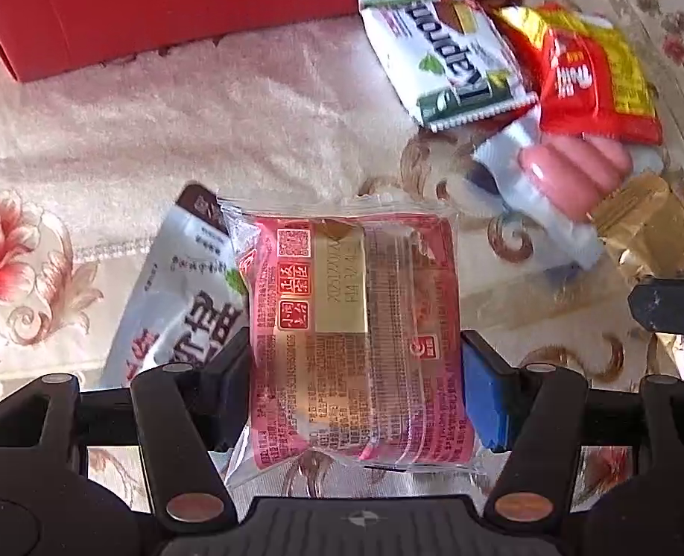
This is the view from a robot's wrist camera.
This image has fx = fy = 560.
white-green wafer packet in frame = Yes
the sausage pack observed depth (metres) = 0.225
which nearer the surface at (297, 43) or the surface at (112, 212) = surface at (112, 212)
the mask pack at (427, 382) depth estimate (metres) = Not in view
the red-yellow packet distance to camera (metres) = 0.230
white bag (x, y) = (174, 294)
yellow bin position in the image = No yellow bin in this image
